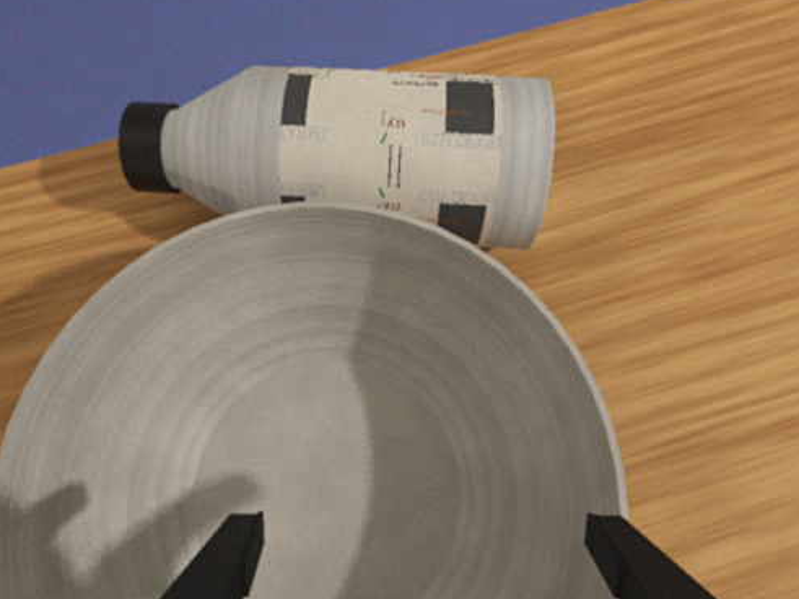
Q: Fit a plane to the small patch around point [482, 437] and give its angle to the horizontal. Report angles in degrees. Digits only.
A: 49
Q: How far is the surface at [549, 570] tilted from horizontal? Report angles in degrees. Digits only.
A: 60
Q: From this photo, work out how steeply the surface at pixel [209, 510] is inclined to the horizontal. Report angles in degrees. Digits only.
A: 0
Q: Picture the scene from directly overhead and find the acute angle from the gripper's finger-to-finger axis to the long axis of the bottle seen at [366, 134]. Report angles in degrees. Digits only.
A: 3
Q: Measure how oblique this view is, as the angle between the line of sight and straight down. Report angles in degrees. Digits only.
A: 18
